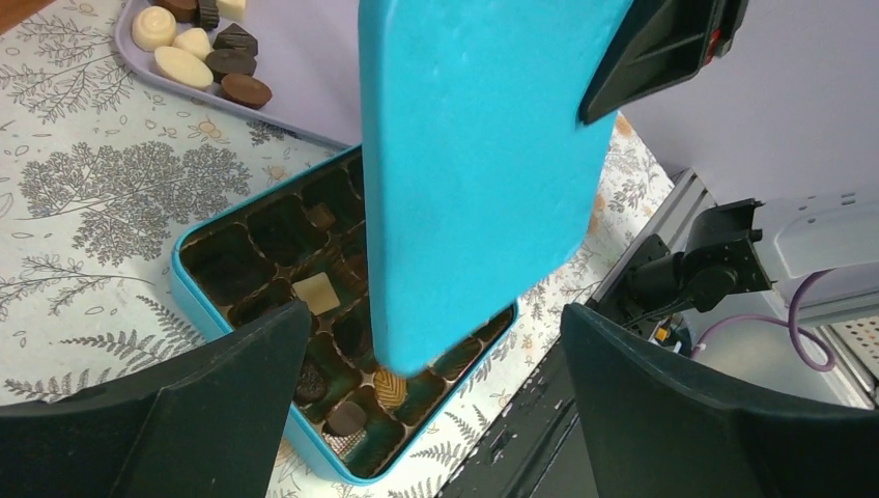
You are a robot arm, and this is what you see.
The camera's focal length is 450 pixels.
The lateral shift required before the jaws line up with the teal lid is 20 mm right.
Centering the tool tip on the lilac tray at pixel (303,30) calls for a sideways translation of 128 mm left.
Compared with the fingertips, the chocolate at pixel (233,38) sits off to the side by 167 mm left.
